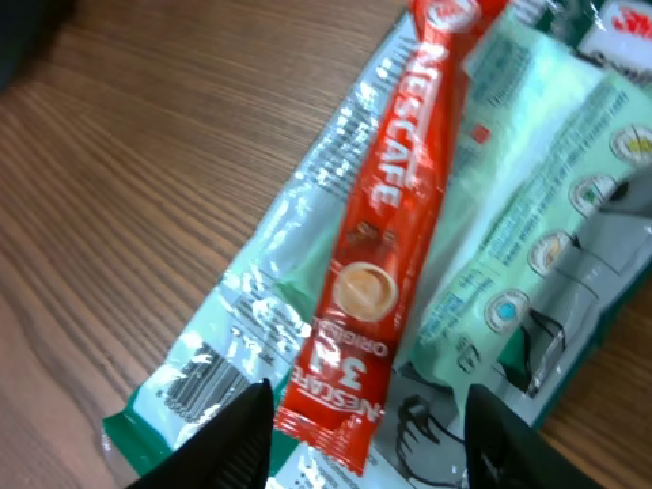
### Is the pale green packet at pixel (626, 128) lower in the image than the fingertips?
No.

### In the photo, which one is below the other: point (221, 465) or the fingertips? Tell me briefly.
In the photo, point (221, 465) is below the fingertips.

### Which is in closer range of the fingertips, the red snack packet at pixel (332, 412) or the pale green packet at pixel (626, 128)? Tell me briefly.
The nearer one: the red snack packet.

